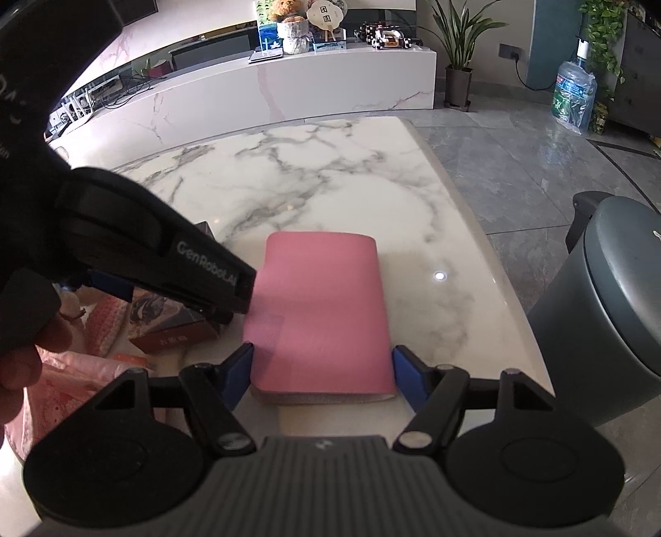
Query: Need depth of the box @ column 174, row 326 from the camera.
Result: It's 161 mm away.
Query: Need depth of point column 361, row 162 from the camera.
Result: It's 281 mm away.
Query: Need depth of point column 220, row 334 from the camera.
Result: It's 181 mm away.
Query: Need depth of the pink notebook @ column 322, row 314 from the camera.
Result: It's 142 mm away.
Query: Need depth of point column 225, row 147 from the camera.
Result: It's 333 mm away.
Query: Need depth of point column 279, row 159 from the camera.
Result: It's 298 mm away.
